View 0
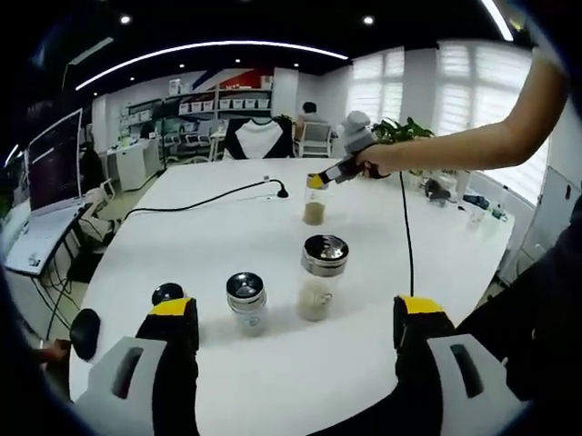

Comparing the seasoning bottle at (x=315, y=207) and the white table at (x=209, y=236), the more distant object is the seasoning bottle.
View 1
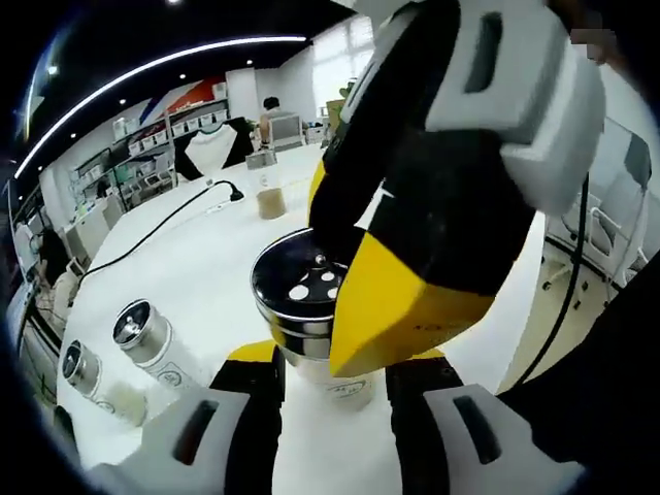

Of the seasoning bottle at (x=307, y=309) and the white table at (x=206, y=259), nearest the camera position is the seasoning bottle.
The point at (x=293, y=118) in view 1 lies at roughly 93 inches from the camera.
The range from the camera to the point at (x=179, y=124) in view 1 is 124 inches.
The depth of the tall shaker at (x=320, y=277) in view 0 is 8 inches.
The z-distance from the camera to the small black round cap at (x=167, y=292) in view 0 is 6 inches.
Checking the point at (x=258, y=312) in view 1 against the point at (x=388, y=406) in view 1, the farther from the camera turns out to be the point at (x=258, y=312) in view 1.
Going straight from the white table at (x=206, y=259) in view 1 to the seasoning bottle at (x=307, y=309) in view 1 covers 12 inches.
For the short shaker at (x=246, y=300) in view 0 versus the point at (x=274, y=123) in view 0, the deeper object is the point at (x=274, y=123) in view 0.
